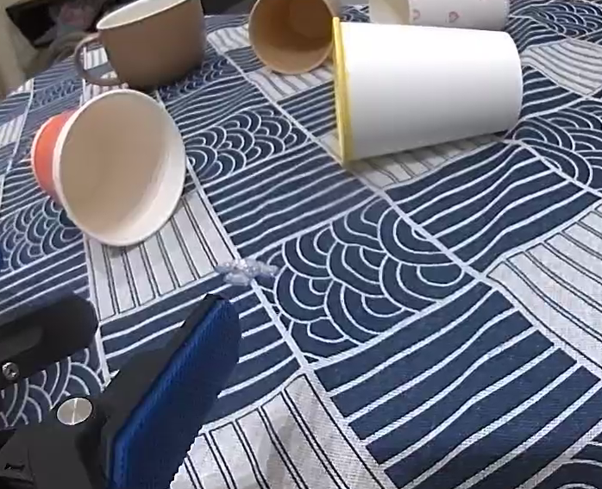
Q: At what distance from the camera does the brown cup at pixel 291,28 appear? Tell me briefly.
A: About 40.7 cm.
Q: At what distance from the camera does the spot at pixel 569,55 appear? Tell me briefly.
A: About 32.2 cm.
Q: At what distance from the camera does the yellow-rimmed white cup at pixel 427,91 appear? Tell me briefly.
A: About 23.2 cm.
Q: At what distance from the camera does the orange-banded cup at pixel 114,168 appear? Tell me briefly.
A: About 26.2 cm.
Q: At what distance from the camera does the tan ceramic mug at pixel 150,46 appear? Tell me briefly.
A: About 41.5 cm.
